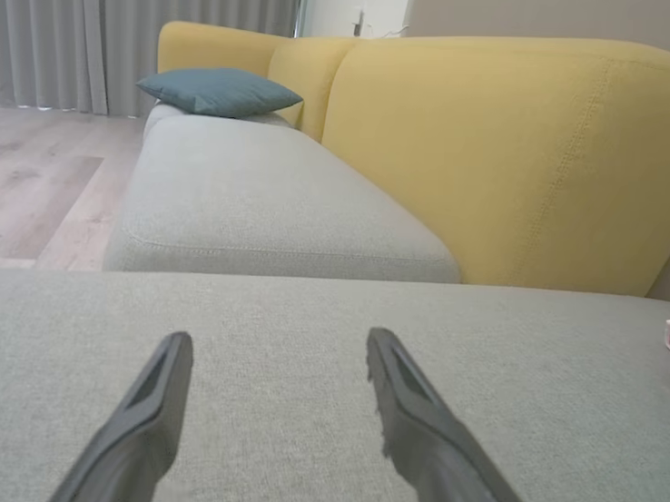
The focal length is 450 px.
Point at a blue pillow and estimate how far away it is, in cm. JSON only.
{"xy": [211, 92], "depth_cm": 156.3}
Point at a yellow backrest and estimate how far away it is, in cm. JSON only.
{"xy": [542, 142], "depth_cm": 62.6}
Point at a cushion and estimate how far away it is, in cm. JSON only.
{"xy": [247, 202], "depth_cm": 70.8}
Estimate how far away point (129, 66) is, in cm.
327.6
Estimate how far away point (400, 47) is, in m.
1.134
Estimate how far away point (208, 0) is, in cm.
316.7
